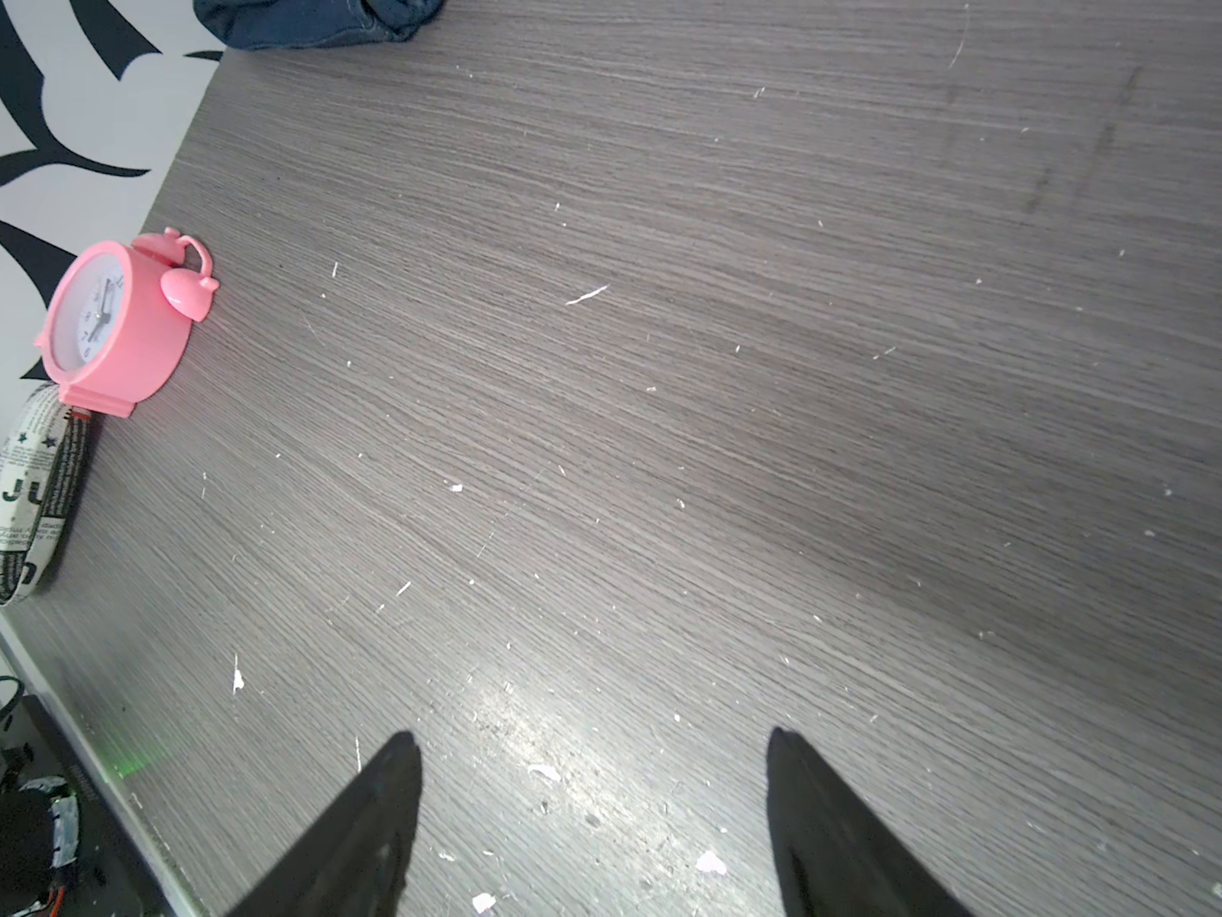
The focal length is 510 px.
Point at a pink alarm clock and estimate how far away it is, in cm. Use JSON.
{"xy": [126, 307], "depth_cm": 34.9}
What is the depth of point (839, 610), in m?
0.199
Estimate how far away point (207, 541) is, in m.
0.335
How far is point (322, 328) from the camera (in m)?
0.332
